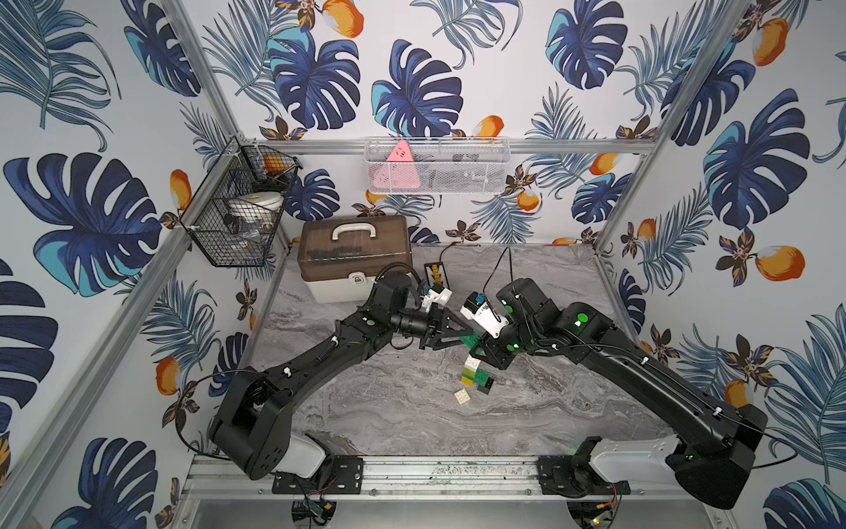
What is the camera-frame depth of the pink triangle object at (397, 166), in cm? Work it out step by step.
Physical span ~ 11.8 cm
Edges: (397, 143), (397, 188)
Span in the image = 188 - 143 = 45 px
Focal length ~ 330 px
Distance = focal length * physical span / span in the image = 330 * 11.8 / 45 = 86.5 cm
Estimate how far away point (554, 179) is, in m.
1.055
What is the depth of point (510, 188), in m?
1.080
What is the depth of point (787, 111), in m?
0.616
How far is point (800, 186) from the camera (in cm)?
58.8
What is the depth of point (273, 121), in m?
0.906
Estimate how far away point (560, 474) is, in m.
0.754
